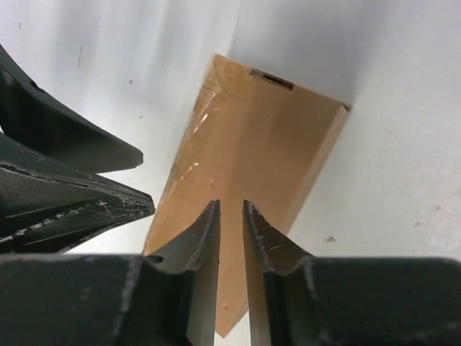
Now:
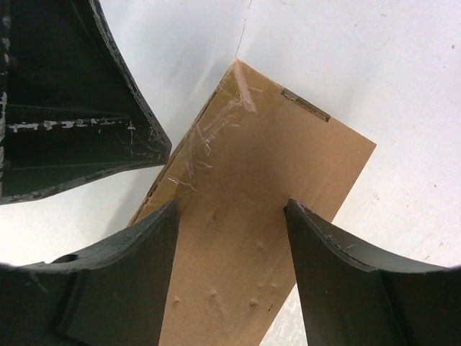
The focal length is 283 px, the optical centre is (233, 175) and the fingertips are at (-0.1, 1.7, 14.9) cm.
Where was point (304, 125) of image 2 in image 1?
[271, 97]
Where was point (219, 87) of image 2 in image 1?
[204, 80]
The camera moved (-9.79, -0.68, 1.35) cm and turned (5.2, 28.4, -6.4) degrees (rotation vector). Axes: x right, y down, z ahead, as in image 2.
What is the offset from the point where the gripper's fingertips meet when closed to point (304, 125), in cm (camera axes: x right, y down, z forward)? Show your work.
Match in image 1: (271, 97)
Lens distortion: small
With the camera's turn undone = (271, 97) rotated by (-5.2, -28.4, 6.4) degrees = (134, 118)
Shift in x = 134 − 304 = -170 px
Pixels from centre = 134 − 233 = -99 px
Depth = (focal length × move right − pixels from centre × move ahead) ÷ shift = (283 × (-9.79) − (-99) × 1.35) ÷ (-170) = (-2770.57 − (-133.65)) ÷ (-170) = -2636.92 ÷ (-170) = 15.5 cm
Right of the camera = (x − centre x) × depth ÷ focal length = (304 − 233) × 15.5 ÷ 283 = 3.9 cm
Down from the camera = (y − centre y) × depth ÷ focal length = (125 − 175) × 15.5 ÷ 283 = -2.7 cm
Offset = (right, down, depth) − fingertips = (3.9, -2.7, 15.5) − (-0.1, 1.7, 14.9) = (4.0, -4.4, 0.6) cm
Would closing now pinch that exact spot? no
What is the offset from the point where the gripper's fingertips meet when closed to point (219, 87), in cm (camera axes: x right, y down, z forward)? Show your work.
Match in image 1: (204, 80)
Lens distortion: small
With the camera's turn undone = (204, 80) rotated by (-5.2, -28.4, 6.4) degrees = (57, 82)
Shift in x = 57 − 219 = -162 px
Pixels from centre = 57 − 233 = -176 px
Depth = (focal length × move right − pixels from centre × move ahead) ÷ shift = (283 × (-9.79) − (-176) × 1.35) ÷ (-162) = (-2770.57 − (-237.6)) ÷ (-162) = -2532.97 ÷ (-162) = 15.6 cm
Right of the camera = (x − centre x) × depth ÷ focal length = (219 − 233) × 15.6 ÷ 283 = -0.8 cm
Down from the camera = (y − centre y) × depth ÷ focal length = (87 − 175) × 15.6 ÷ 283 = -4.9 cm
Offset = (right, down, depth) − fingertips = (-0.8, -4.9, 15.6) − (-0.1, 1.7, 14.9) = (-0.7, -6.6, 0.7) cm
Would closing now pinch that exact spot? no
